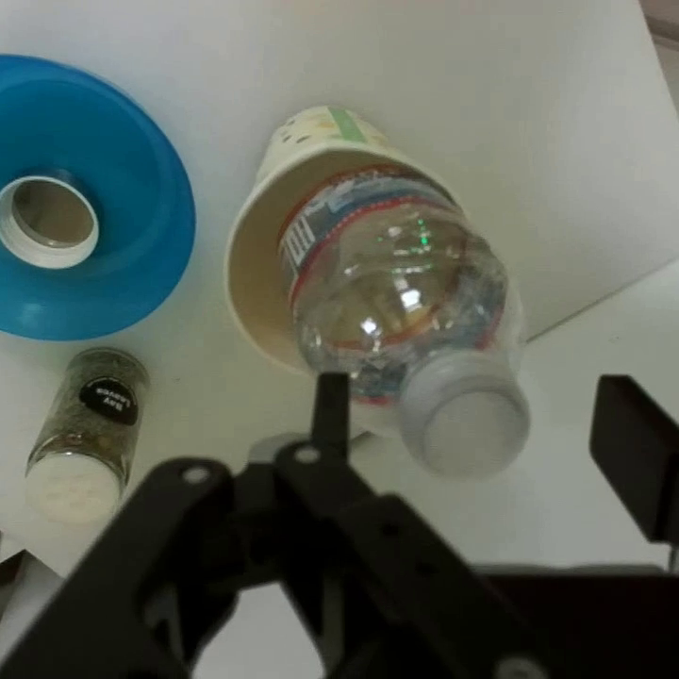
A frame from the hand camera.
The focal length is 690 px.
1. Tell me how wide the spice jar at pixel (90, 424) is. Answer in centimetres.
4.1
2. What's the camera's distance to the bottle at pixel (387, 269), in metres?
0.179
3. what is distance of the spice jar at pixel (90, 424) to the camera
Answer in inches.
12.2
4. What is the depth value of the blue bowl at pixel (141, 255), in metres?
0.322
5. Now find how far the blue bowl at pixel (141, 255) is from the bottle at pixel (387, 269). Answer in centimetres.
17.9
